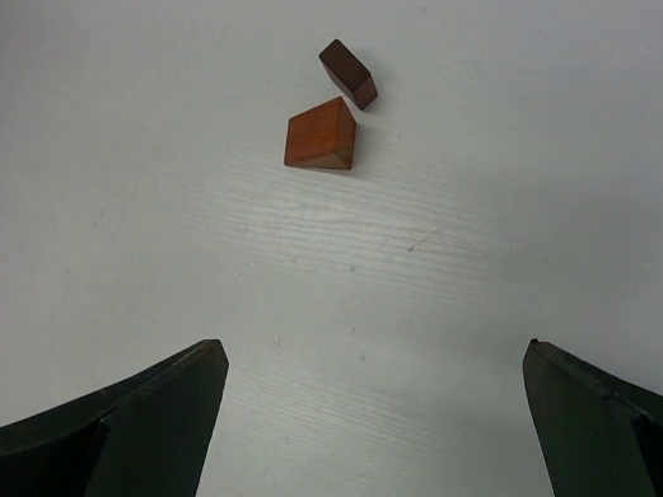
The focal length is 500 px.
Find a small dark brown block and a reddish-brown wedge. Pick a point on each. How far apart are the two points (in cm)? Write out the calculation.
Small dark brown block: pixel (349, 74), depth ≈ 26.7 cm
Reddish-brown wedge: pixel (321, 137), depth ≈ 26.7 cm
Offset across the image ≈ 3.7 cm
Depth offset = 26.7 − 26.7 = 0.0 cm
Distance = √(offset across the image² + depth offset²) = √(3.7² + 0.0²) = 3.7 cm
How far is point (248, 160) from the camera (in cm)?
30.5
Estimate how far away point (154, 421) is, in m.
0.104
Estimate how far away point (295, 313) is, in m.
0.298
